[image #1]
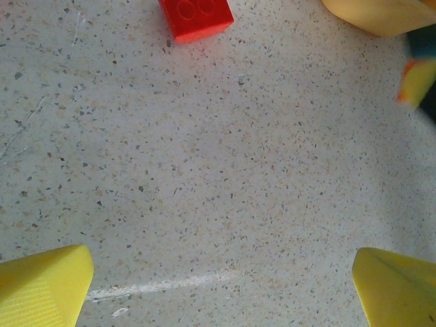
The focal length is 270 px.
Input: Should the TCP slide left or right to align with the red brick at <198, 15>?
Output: left
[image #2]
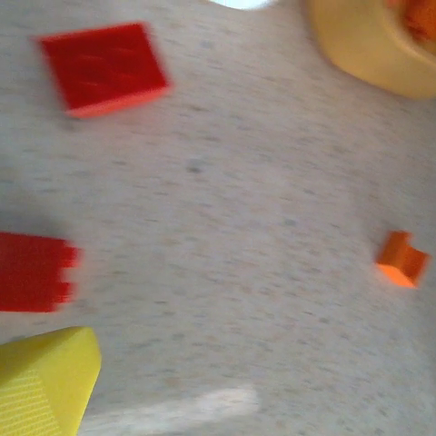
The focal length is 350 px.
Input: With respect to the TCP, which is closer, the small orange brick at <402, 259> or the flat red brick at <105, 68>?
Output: the flat red brick
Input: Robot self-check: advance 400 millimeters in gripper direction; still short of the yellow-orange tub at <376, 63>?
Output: no
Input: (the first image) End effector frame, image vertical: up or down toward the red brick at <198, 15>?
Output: up
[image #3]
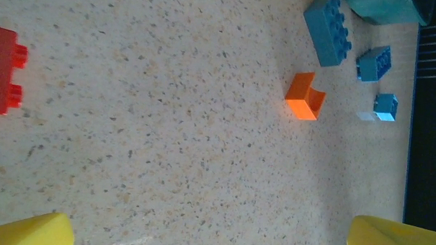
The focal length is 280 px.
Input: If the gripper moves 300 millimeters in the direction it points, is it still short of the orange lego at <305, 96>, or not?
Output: no
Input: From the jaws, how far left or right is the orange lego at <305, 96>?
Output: 83 millimeters to the right
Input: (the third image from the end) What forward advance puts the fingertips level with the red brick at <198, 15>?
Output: roughly 133 millimeters
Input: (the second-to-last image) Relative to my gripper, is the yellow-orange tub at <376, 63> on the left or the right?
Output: right
